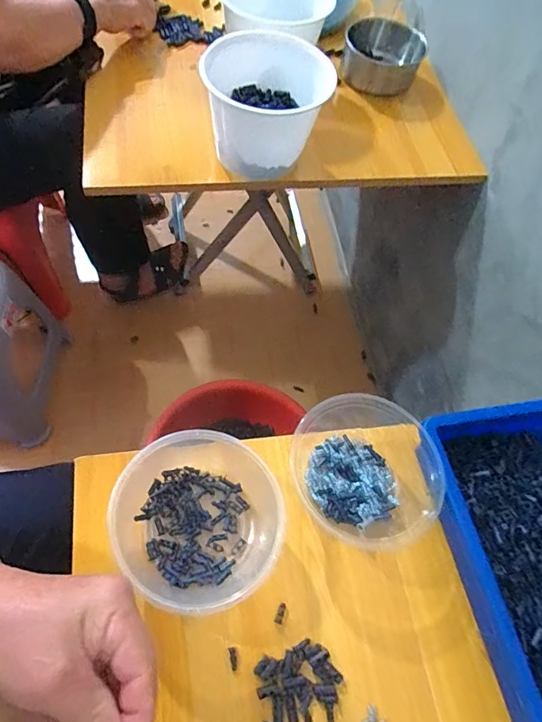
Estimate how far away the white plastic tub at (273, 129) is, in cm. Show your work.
Edge pixels: (268, 30), (268, 181)
Real size ~ 20.9 cm
Size in the image = 181 - 30 = 151 px
Focal length ~ 440 px
Distance = focal length * real size / size in the image = 440 * 20.9 / 151 = 60.9 cm
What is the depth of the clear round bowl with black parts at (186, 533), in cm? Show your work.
Edge pixels: (196, 430), (196, 614)
Real size ~ 16.3 cm
Size in the image = 614 - 430 = 184 px
Distance = focal length * real size / size in the image = 440 * 16.3 / 184 = 39.0 cm
